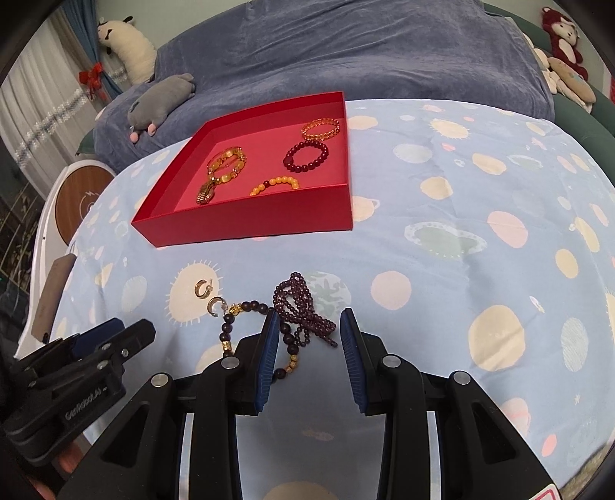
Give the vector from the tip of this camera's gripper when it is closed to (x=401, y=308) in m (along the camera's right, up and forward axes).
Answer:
(0.064, 0.002, 0.026)

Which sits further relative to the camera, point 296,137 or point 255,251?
point 296,137

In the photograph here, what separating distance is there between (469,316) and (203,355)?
20.3 centimetres

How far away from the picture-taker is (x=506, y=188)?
190 mm

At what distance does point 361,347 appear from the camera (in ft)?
0.28

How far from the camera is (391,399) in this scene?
0.207ft

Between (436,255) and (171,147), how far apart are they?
1.962 ft

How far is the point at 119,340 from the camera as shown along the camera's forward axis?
10.8cm

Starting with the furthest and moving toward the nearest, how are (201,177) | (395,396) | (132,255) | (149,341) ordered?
(201,177), (132,255), (149,341), (395,396)

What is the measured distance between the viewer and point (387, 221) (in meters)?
0.20

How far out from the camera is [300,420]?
0.421 feet

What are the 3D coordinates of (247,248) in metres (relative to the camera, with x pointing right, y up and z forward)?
(-0.057, 0.010, 0.218)

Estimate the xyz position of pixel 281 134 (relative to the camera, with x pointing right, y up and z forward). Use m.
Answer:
(-0.042, 0.195, 0.337)

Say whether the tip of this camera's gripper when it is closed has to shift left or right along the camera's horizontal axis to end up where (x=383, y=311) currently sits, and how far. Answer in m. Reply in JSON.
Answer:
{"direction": "right", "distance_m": 0.051}

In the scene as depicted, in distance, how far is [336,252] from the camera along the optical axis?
194 mm

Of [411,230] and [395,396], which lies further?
[411,230]

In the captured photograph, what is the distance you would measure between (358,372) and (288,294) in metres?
0.11

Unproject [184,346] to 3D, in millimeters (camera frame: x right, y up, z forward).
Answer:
(-107, -75, 175)

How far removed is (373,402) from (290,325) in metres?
0.11

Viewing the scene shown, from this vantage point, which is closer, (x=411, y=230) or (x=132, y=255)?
(x=411, y=230)

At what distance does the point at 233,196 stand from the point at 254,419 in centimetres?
23.6

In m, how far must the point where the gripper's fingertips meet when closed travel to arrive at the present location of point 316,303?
0.04

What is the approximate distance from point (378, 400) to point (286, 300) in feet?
0.40

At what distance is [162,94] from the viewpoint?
0.81 metres

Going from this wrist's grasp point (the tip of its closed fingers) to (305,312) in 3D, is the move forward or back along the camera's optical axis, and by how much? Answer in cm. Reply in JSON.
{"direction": "forward", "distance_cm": 3.9}

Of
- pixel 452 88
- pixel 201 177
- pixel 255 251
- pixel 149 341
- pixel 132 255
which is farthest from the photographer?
pixel 452 88

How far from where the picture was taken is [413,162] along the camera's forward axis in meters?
0.24
